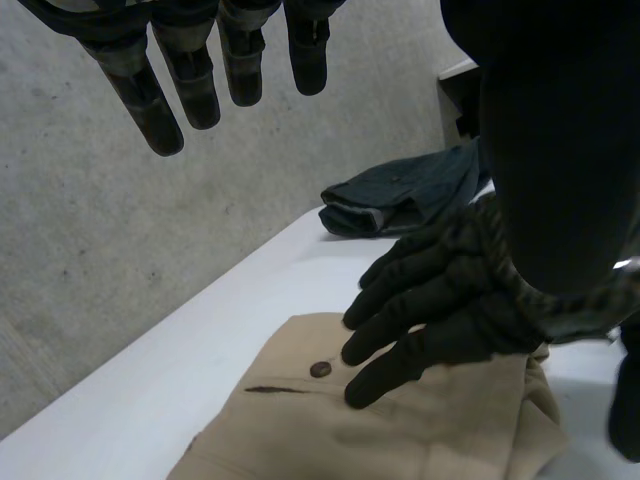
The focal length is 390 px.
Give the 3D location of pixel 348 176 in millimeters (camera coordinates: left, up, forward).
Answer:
(-79, 191, 1124)

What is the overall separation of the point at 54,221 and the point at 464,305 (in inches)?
24.17

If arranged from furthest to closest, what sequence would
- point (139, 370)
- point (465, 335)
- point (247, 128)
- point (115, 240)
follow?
point (247, 128)
point (115, 240)
point (139, 370)
point (465, 335)

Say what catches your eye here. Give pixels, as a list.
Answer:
- small round brown button [320,369]

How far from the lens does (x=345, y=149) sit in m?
1.12

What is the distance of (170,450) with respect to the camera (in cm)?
36.0

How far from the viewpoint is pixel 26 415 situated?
540mm

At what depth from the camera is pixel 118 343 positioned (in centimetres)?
63.6

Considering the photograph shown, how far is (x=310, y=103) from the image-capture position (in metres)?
1.02

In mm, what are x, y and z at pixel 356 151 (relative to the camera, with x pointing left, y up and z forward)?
(-105, 272, 1160)

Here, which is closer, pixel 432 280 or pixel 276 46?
pixel 432 280

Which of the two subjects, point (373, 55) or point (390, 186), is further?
point (373, 55)

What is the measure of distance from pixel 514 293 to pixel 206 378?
383 millimetres

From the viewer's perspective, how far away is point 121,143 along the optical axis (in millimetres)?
660

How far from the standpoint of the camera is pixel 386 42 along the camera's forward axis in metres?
1.33

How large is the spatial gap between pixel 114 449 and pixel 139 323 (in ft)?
0.97

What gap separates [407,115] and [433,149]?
21.3 cm

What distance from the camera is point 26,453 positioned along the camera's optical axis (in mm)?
459
